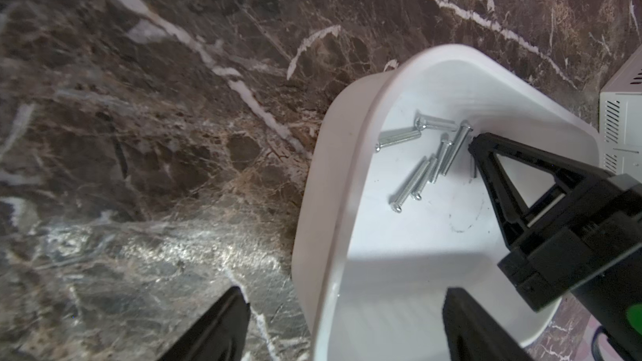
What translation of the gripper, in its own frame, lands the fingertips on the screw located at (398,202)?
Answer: Right 36 millimetres / down 28 millimetres / forward 92 millimetres.
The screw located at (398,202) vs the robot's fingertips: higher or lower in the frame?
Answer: Higher.
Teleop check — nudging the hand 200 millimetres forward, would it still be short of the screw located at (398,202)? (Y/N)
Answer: N.
